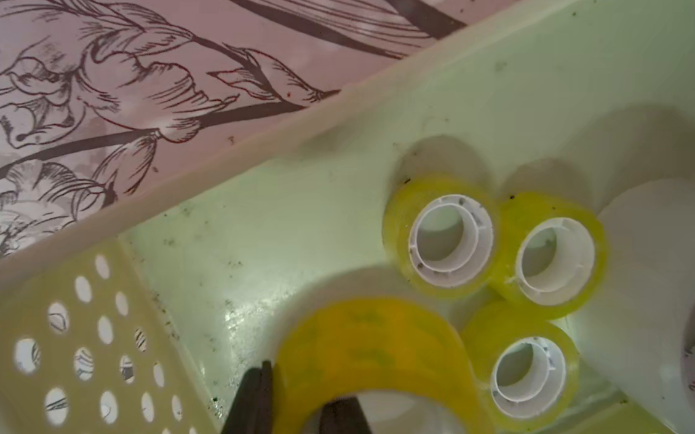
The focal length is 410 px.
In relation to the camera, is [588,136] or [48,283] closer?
[48,283]

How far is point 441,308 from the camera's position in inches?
7.75

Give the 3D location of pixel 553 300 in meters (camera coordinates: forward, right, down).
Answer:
(0.189, 0.084, 0.031)

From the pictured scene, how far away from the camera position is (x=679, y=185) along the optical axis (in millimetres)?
195

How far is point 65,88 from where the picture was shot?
13.7cm

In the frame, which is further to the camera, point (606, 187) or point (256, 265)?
point (606, 187)

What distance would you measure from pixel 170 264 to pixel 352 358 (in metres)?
0.105

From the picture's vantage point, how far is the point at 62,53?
133 millimetres

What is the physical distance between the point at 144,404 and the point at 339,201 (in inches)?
3.80

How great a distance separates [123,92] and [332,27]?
0.272 feet

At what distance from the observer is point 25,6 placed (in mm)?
126

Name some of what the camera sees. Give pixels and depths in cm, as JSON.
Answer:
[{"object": "yellow tape roll", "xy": [371, 356], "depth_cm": 8.7}]

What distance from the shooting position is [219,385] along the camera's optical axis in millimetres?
180

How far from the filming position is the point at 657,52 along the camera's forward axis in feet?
0.622

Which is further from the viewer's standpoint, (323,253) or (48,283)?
(323,253)

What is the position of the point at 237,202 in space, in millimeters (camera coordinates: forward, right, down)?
(162, -45, -6)

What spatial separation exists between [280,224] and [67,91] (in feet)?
0.305

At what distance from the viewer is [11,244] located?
5.81 inches
